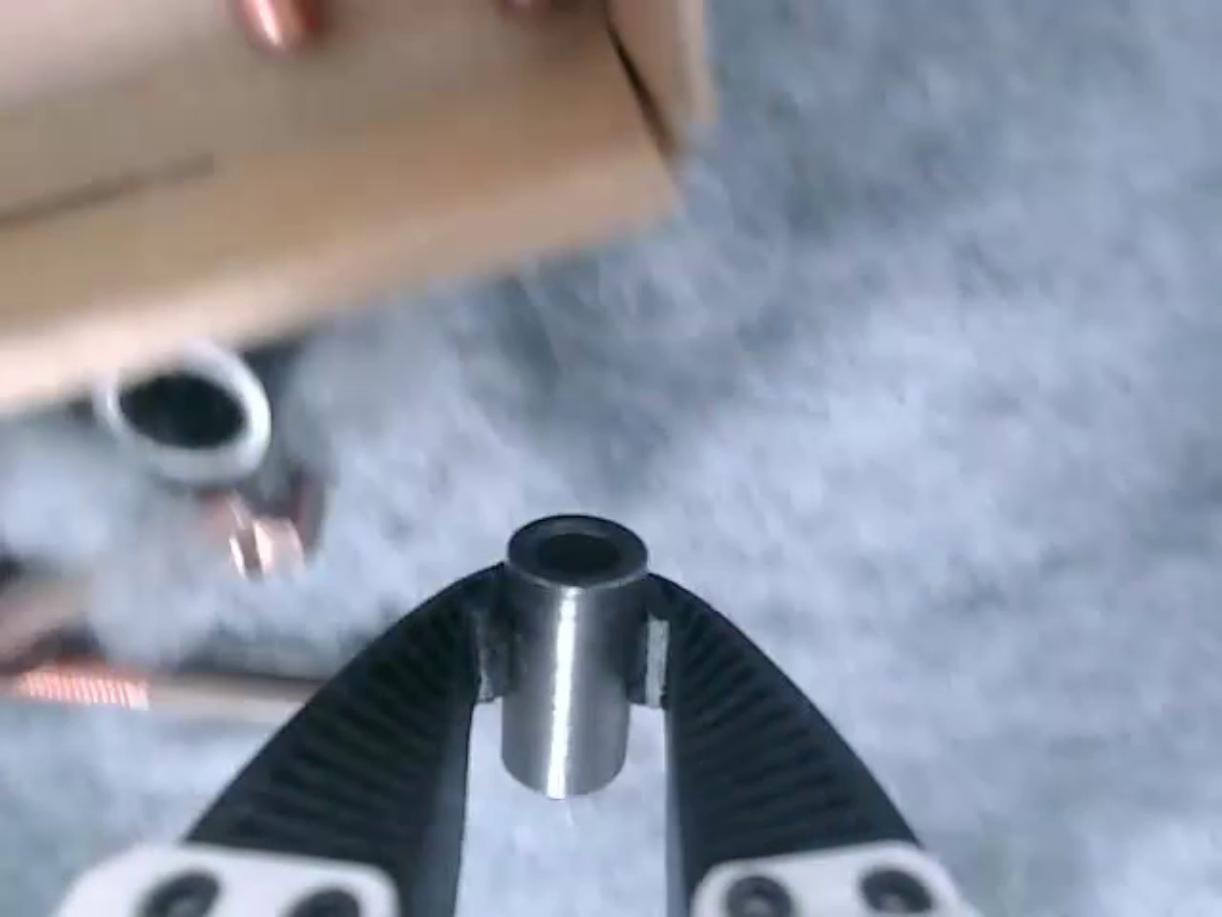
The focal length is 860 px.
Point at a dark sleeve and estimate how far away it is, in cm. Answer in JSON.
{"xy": [569, 660], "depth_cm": 11.0}
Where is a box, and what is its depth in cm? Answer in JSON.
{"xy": [327, 213], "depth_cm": 8.3}
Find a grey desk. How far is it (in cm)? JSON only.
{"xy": [993, 383], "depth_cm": 13.5}
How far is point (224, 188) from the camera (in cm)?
9.4
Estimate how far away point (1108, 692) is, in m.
0.179
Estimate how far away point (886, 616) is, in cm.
16.4
